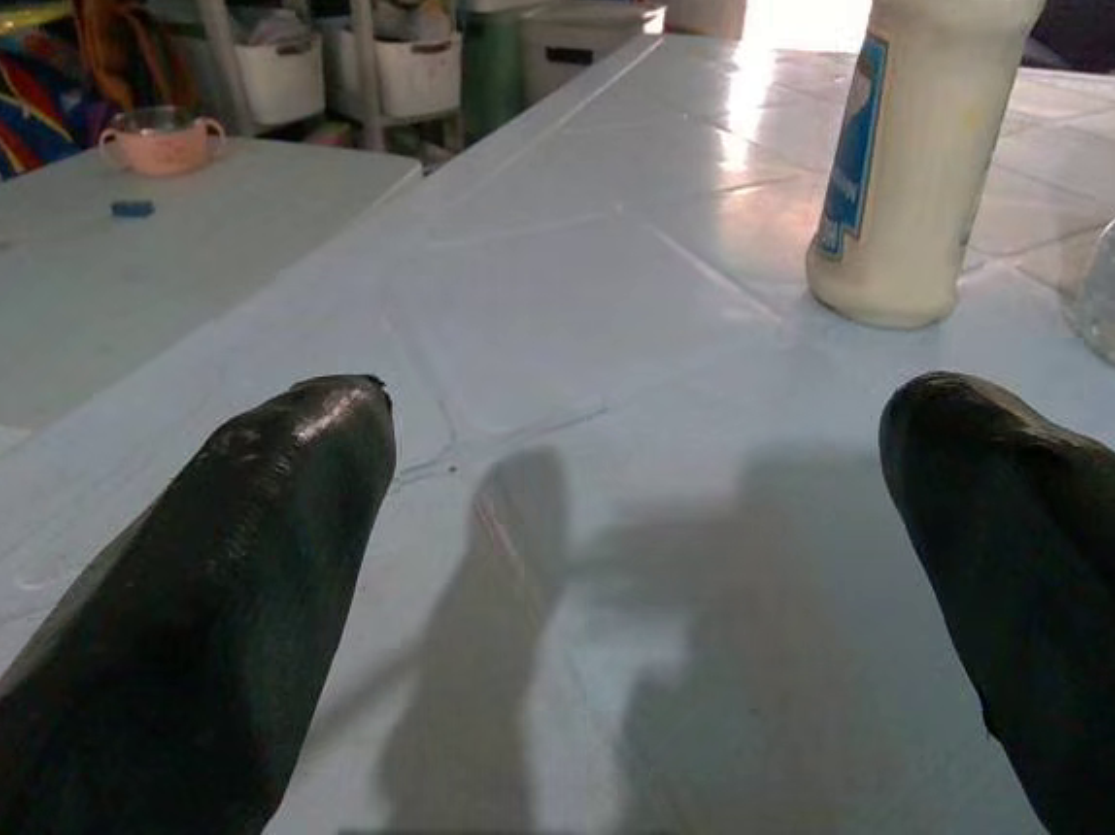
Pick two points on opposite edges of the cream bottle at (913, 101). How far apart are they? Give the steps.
Physical size ≈ 4.4 cm
Opposite edges: (849, 87), (1000, 122)
Apparent size = √((1000 − 849)² + (122 − 87)²) = 155 px
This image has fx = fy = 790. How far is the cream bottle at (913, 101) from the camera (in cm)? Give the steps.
Distance from the camera = focal length × physical size ÷ apparent size = 790 × 4.4 ÷ 155 = 22.4 cm
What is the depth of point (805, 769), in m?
0.132
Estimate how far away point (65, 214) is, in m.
0.963
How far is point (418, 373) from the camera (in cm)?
22.8
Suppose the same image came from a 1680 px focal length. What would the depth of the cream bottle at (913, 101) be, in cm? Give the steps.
Distance from the camera = focal length × physical size ÷ apparent size = 1680 × 4.4 ÷ 155 = 47.7 cm
